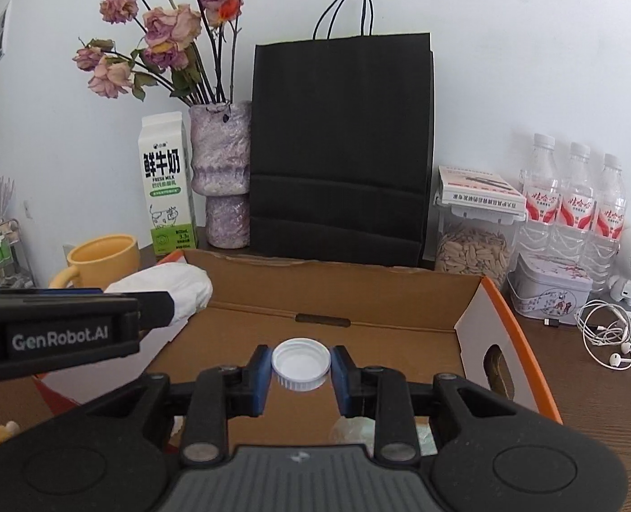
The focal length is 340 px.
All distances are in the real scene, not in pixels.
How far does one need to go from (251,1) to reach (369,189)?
1.389 feet

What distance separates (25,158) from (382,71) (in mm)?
1482

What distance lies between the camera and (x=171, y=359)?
288mm

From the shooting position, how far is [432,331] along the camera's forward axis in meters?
0.333

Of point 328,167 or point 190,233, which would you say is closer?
point 328,167

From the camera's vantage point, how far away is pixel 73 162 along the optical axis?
837 millimetres

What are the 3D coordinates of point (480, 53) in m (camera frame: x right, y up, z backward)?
(0.243, 0.299, -0.383)

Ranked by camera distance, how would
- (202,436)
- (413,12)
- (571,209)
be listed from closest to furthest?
(202,436) → (571,209) → (413,12)

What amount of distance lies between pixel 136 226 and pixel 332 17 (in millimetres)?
684

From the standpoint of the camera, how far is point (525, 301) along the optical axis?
0.353 meters

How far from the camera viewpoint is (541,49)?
338mm

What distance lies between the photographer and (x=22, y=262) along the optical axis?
1.292 m

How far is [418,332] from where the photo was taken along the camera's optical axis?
33.4 cm

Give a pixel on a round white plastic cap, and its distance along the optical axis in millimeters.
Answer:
(301, 362), 122 millimeters

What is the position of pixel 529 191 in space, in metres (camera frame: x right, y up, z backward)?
(0.297, 0.093, -0.390)

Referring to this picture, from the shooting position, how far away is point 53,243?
1.070m

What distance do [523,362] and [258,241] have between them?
0.409m

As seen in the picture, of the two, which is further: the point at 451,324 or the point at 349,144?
the point at 349,144
